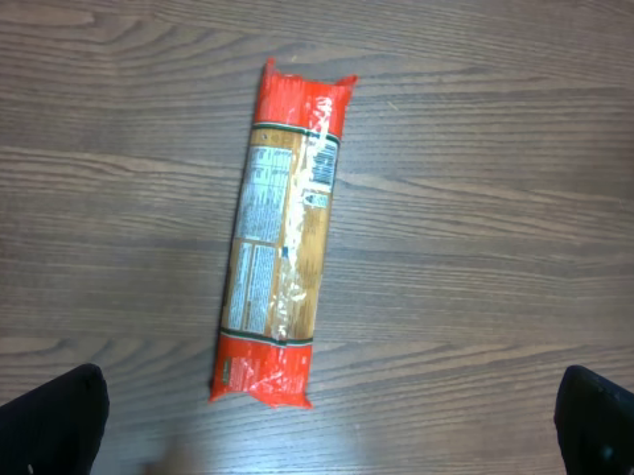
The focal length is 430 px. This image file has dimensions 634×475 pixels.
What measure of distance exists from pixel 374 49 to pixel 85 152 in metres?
0.281

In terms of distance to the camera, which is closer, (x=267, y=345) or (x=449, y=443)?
(x=267, y=345)

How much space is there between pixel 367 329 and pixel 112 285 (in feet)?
0.774

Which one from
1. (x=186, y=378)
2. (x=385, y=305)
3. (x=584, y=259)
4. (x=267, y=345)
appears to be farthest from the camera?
(x=584, y=259)

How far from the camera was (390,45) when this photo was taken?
1.364ft

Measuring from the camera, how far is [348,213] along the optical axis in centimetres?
41.1

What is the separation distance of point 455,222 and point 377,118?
0.129 metres

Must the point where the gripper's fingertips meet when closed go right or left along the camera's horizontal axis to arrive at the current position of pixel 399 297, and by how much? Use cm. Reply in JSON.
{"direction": "right", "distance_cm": 8.0}

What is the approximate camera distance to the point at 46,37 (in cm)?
36.7

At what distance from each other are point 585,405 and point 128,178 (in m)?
0.379

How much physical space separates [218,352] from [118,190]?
0.167m

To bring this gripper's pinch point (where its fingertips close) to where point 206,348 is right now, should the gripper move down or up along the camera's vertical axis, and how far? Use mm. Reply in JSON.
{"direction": "down", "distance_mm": 67}

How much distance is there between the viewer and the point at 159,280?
384 mm

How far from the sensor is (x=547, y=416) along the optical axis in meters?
0.089

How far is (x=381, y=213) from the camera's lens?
1.365 feet

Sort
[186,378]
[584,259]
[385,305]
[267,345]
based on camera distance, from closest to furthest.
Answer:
[267,345] < [186,378] < [385,305] < [584,259]

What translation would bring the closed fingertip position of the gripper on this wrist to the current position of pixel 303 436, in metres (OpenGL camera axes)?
(-0.014, -0.155, -0.311)

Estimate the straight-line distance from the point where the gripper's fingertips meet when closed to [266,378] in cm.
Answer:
28.3

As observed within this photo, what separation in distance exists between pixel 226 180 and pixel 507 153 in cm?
28.4

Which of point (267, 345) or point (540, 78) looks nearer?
point (267, 345)

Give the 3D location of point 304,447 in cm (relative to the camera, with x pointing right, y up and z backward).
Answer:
(-1.2, -20.1, -40.6)

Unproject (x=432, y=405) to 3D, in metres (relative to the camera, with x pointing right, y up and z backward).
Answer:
(0.116, -0.169, -0.427)

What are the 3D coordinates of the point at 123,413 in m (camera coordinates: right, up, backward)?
(-0.171, -0.156, -0.380)

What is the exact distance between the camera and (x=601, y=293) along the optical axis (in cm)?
45.7

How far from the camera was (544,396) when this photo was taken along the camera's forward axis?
17.58 inches

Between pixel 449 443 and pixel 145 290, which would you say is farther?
pixel 449 443

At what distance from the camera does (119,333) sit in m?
0.379
